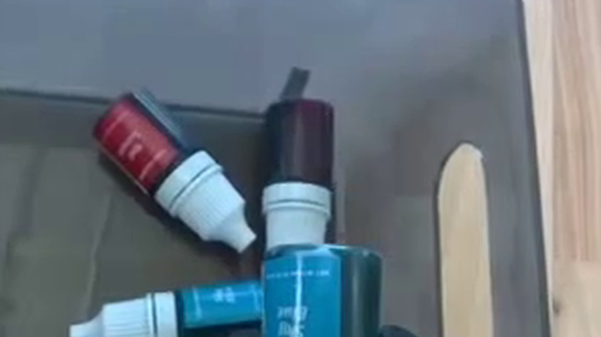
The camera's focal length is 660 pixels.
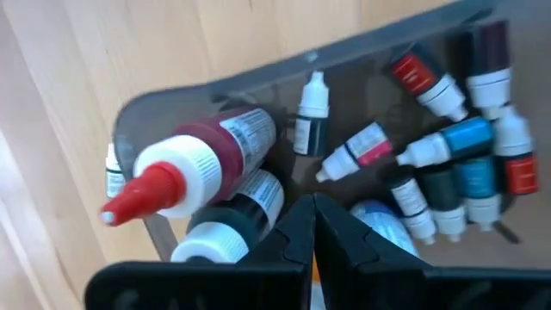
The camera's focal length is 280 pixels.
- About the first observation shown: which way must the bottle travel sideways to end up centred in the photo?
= right
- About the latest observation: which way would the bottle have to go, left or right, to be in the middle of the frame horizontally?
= right
